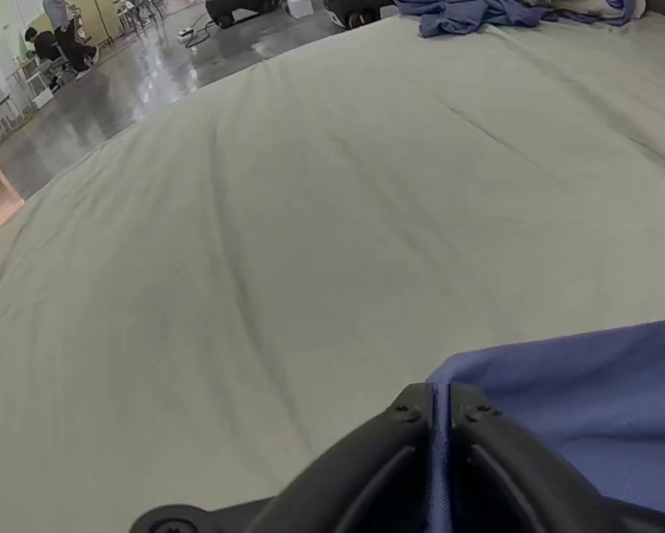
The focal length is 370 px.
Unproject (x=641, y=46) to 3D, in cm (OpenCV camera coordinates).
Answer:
(44.6, -33.4, 35.3)

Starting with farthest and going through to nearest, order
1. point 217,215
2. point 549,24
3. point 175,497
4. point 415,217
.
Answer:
point 549,24 > point 217,215 > point 415,217 > point 175,497

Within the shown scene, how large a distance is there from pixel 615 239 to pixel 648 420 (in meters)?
0.14

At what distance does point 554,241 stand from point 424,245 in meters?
0.09

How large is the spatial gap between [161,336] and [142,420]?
66 mm

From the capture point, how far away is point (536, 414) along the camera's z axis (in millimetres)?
145

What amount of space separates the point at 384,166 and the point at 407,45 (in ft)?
1.03

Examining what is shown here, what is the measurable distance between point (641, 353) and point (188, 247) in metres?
0.34

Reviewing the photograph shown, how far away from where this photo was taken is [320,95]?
1.464 ft

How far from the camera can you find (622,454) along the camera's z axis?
12.0 cm

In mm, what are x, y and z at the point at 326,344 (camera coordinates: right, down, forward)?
(-5, 48, 230)

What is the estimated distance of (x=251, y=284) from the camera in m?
0.28

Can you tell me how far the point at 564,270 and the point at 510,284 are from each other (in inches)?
1.51

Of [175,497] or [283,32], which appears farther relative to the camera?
[283,32]

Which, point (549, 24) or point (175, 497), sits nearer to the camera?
point (175, 497)

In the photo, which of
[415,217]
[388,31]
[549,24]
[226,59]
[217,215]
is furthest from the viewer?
[226,59]

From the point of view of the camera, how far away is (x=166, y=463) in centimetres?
21.1

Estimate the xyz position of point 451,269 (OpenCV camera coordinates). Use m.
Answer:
(0.077, 0.003, 0.235)

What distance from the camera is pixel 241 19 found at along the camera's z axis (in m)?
3.07

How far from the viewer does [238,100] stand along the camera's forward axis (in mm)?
508

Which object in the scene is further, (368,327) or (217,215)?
(217,215)

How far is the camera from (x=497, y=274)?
221 millimetres

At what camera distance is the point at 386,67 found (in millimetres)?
456
